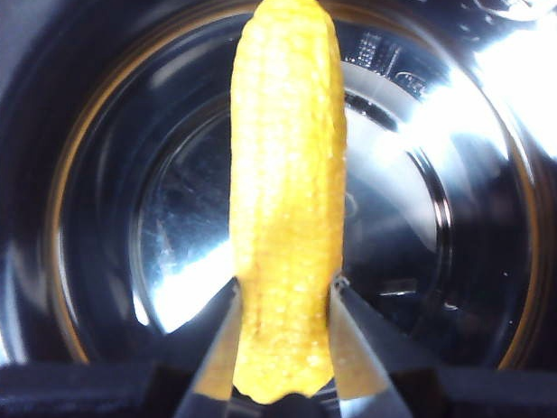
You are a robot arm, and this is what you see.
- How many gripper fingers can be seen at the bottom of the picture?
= There are two gripper fingers.
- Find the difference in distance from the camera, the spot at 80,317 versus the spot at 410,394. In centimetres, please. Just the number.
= 9.4
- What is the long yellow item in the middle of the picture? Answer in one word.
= Corn
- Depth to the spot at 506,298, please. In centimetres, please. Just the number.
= 16.2
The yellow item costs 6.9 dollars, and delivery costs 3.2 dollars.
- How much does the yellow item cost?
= 6.9 dollars
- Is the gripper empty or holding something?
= Holding something
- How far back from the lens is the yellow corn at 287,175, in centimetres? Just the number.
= 12.4
